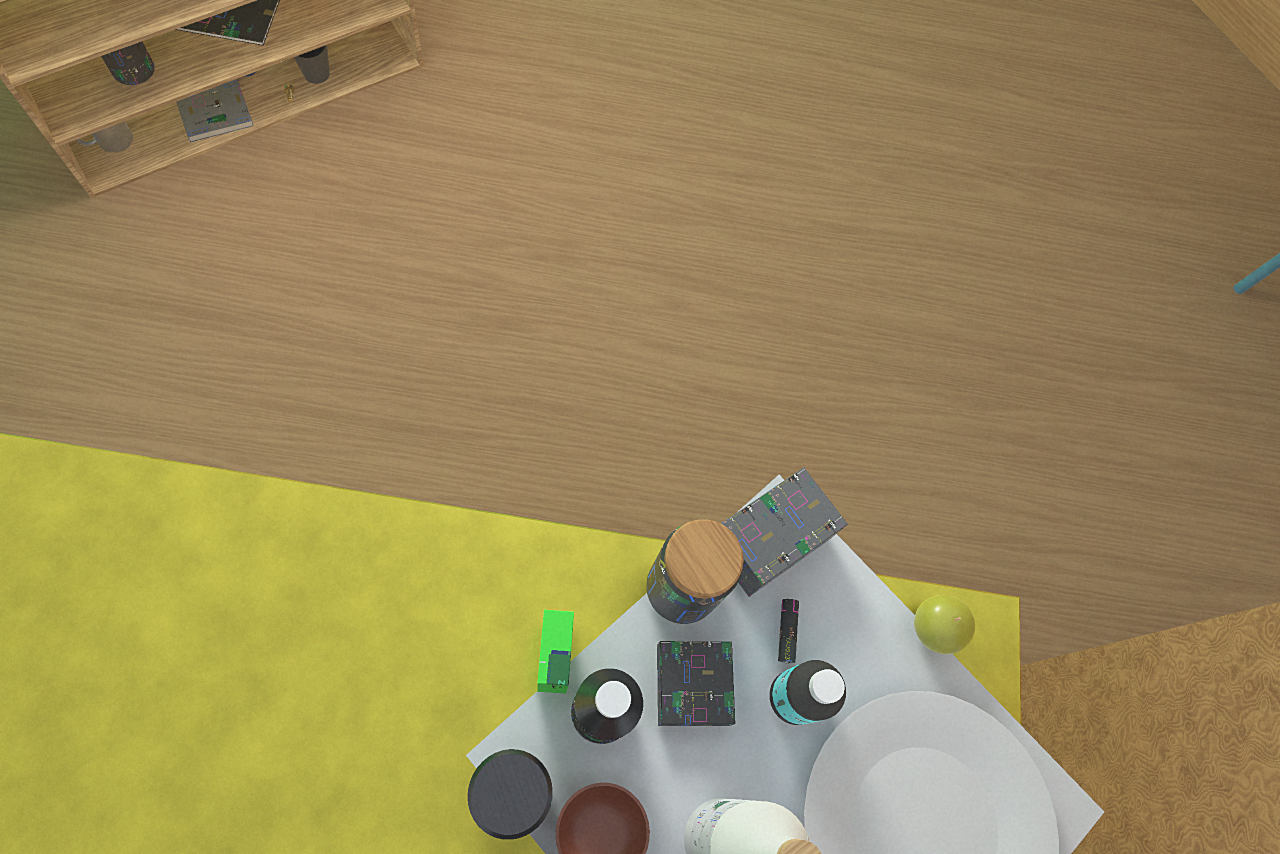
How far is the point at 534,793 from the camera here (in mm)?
819

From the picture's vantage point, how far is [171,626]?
0.942 meters

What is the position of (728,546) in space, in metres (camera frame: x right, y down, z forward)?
(0.083, 0.112, 0.877)

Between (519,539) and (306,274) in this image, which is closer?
(519,539)

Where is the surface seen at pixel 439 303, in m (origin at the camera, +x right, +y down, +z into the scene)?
(-0.455, -0.280, 2.123)

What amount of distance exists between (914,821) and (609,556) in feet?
1.342

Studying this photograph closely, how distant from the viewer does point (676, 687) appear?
3.093 feet

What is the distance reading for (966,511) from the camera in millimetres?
2075

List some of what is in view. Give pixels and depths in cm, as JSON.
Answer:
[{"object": "bottle", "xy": [607, 706], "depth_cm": 80.4}]

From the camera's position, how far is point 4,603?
933 mm

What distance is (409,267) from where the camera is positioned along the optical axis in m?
2.148

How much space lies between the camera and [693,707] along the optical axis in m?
0.937

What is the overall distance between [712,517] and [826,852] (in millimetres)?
1117

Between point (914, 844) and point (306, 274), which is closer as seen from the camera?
point (914, 844)

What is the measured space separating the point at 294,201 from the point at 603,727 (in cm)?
174.3

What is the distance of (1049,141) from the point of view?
2475 mm

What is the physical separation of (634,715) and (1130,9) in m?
2.735
